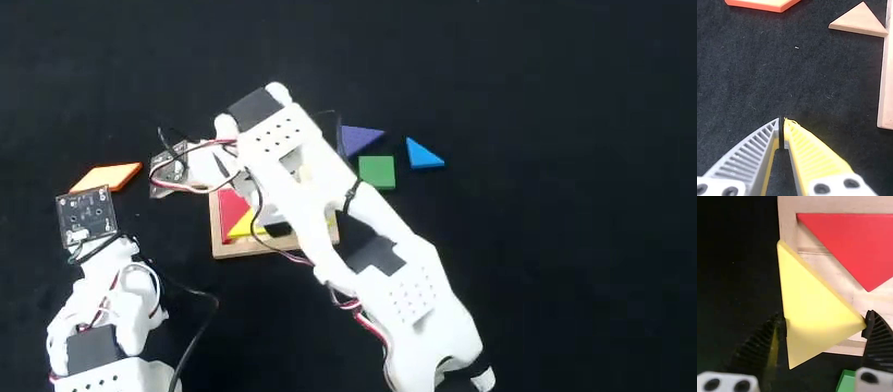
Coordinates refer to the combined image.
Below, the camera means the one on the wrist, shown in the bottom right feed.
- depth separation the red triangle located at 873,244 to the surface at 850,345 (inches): 2
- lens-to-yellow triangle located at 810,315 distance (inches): 5
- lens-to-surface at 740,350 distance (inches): 4
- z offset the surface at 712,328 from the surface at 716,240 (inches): 2
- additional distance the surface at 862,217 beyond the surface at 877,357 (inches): 1
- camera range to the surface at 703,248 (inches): 6
